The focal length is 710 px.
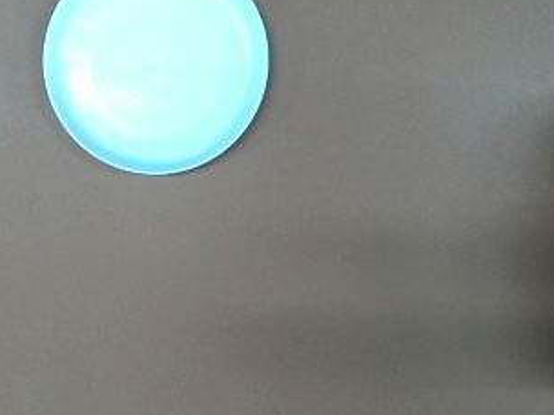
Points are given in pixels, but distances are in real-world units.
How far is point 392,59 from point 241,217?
0.184 meters

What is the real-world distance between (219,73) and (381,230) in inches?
7.57

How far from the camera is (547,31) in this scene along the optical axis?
62.5 cm

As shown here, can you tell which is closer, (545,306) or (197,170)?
(197,170)

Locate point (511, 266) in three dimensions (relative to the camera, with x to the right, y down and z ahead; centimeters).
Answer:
(19.8, 5.1, 63.9)

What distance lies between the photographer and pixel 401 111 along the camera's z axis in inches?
24.27

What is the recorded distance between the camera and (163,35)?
578 millimetres

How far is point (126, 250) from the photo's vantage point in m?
0.599

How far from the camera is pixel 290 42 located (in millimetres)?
600

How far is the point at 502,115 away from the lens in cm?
62.7

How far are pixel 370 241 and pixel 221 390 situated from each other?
0.184m

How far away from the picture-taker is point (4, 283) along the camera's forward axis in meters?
0.589

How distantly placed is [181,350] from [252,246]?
0.110 m

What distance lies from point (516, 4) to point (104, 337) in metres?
0.448

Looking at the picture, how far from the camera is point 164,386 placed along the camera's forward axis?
0.613 metres

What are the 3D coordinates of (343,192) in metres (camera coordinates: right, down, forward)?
(0.054, -0.013, 0.617)

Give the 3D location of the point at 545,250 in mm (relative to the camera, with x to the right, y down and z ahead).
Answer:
(227, 37, 641)

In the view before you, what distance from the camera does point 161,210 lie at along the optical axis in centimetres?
60.0

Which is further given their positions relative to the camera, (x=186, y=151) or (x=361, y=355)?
(x=361, y=355)

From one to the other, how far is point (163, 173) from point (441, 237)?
24.5 centimetres

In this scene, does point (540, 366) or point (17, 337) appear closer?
point (17, 337)
